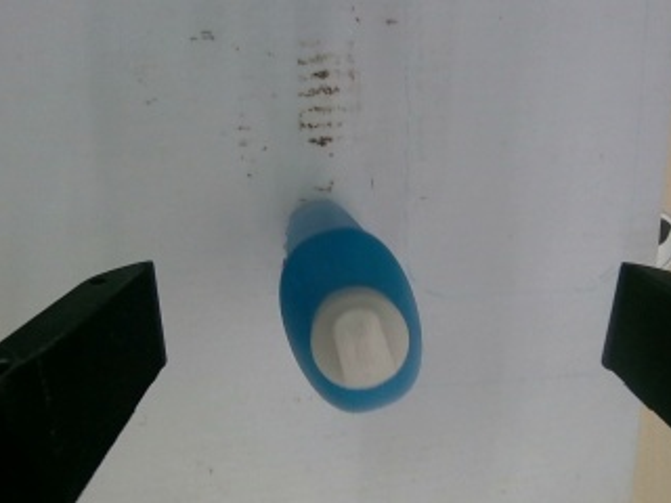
What's the distance to the surface at column 512, row 189 from the camera position? Measure in cm. -> Looks like 33.8 cm.
What's the distance to the surface at column 479, row 439 from the camera position? Measure in cm. -> Looks like 36.9 cm.
What's the distance to the surface at column 552, row 233 from the camera position? Measure in cm. -> Looks like 34.6 cm.
What's the distance to the surface at column 99, row 474 from the camera position? Measure in cm. -> Looks like 35.0 cm.
What's the distance to the surface at column 456, row 445 from the camera position? Measure in cm. -> Looks like 36.9 cm.
What's the distance to the surface at column 93, row 200 from the camera position? Measure in cm. -> Looks like 31.8 cm.
Compute the depth of the surface at column 181, row 149 in camera coordinates. Measure in cm. -> 31.7 cm.
Distance from the surface at column 93, row 200 to the surface at column 181, row 149? Measure in cm. -> Straight line: 7.1 cm.
